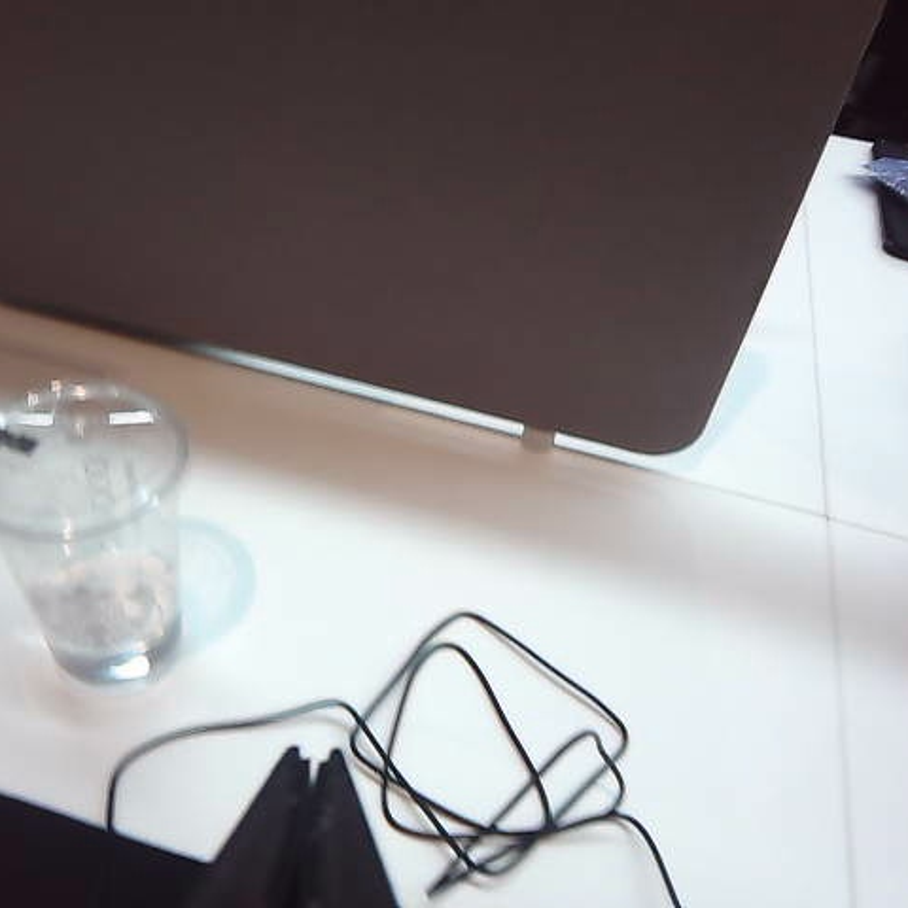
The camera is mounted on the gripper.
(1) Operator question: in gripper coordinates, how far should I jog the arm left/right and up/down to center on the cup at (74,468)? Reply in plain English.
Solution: Aligning the claw with the cup at (74,468) in gripper coordinates takes 13.4 cm to the left and 11.7 cm down.
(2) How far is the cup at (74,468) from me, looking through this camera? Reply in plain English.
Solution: From the look of it, the cup at (74,468) is 36.8 cm from the camera.
